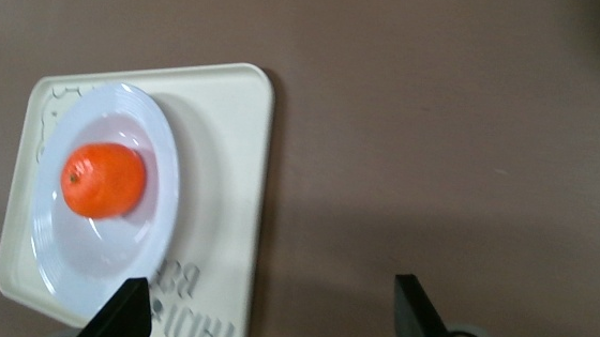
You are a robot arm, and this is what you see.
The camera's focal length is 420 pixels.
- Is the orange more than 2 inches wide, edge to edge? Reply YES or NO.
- YES
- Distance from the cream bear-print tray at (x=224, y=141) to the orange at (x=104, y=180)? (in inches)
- ~4.4 inches
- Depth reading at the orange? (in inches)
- ~14.4 inches
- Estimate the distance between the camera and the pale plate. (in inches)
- ~15.3 inches
